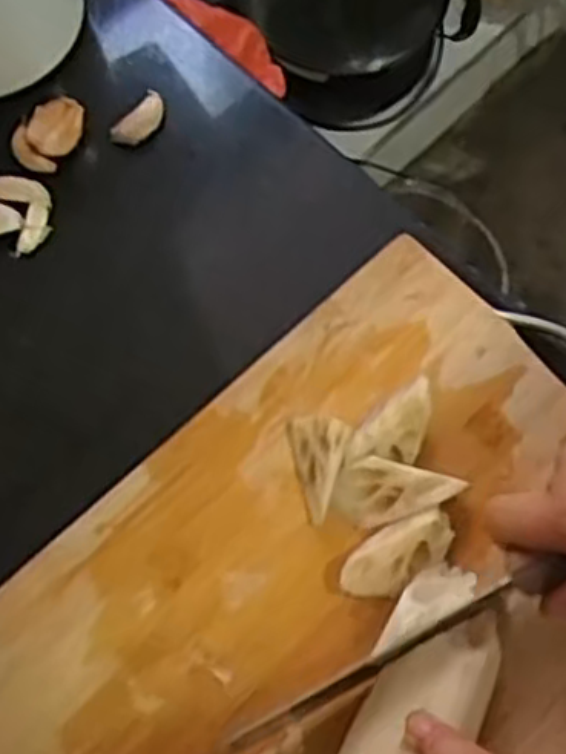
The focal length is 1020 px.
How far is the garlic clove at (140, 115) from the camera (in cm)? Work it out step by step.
Endpoints: (113, 143), (161, 97)
True size ≈ 3.6 cm
Apparent size = sqrt((161 - 113)^2 + (143 - 97)^2) = 66 px
Depth = focal length * true size / apparent size = 1020 * 3.6 / 66 = 55.6 cm
